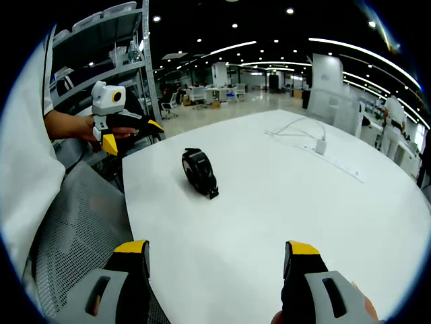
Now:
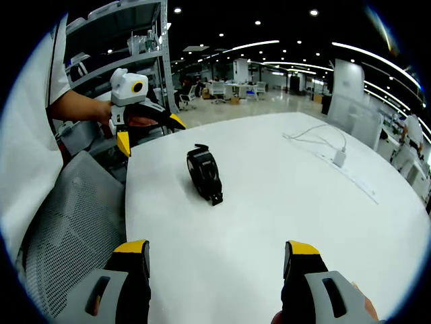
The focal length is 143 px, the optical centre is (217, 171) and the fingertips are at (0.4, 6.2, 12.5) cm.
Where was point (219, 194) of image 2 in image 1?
[215, 188]
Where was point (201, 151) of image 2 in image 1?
[195, 152]
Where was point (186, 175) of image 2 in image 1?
[182, 175]
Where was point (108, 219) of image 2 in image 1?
[111, 225]
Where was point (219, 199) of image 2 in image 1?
[216, 192]
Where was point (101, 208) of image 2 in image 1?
[103, 216]
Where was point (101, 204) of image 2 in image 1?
[103, 211]
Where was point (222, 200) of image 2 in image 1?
[218, 194]
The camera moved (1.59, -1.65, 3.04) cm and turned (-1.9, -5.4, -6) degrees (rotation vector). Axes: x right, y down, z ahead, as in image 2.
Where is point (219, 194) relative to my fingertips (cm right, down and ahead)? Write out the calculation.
In image 1: (215, 188)
Lens distortion: small
Without the rotation = (215, 188) rotated by (1.9, 5.4, 6) degrees = (227, 184)
Disparity in y = 184 - 194 = -10 px
Pixels from centre = 184 - 171 = 13 px
Depth = (focal length · move down - pixels from centre · move ahead) / disparity = (143 · (-1.65) - 13 · 3.04) / (-10) = (-235.95 - 39.52) / (-10) = -275.47 / (-10) = 27.5 cm
Right of the camera = (x - centre x) · depth / focal length = (219 - 217) · 27.5 / 143 = 0.4 cm
Down from the camera = (y - centre y) · depth / focal length = (194 - 171) · 27.5 / 143 = 4.4 cm
From the fingertips = (right, down, depth) - fingertips = (0.4, 4.4, 27.5) - (0.4, 6.2, 12.5) = (0.0, -1.8, 15.0) cm
Between the fingers? no
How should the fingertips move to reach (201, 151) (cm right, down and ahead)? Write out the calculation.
In image 1: (195, 152)
Lens distortion: too large to triangulate
Depth by eye ≈ 27.2 cm
Right of the camera = (x - centre x) · depth / focal length = (201 - 217) · 27.2 / 143 = -3.0 cm
Down from the camera = (y - centre y) · depth / focal length = (151 - 171) · 27.2 / 143 = -3.8 cm
From the fingertips = (right, down, depth) - fingertips = (-3.0, -3.8, 27.2) - (0.4, 6.2, 12.5) = (-3.4, -10.0, 14.7) cm
Between the fingers? no
